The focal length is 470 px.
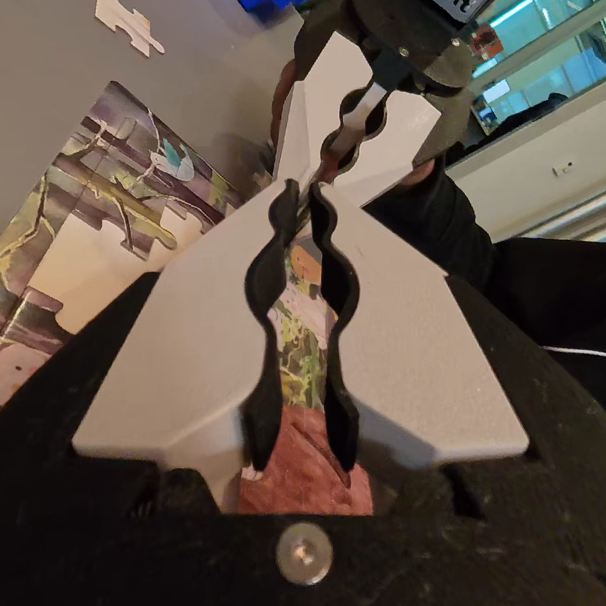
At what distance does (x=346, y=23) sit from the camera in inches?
8.02

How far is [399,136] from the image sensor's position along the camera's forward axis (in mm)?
192

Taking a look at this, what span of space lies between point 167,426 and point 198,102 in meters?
0.233

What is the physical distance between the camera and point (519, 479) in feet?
0.213

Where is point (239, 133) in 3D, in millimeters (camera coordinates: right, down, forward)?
(-39, -108, 281)

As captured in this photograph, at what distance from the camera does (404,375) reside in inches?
3.04

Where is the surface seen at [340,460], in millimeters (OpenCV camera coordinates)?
(17, 68, 227)

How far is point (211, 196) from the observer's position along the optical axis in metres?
0.231

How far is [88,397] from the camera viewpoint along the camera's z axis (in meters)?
0.075

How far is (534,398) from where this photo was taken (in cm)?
7.4

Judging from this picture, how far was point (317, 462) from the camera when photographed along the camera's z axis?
0.219 m

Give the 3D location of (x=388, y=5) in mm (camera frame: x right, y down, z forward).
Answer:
(43, -149, 214)

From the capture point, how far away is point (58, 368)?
79mm
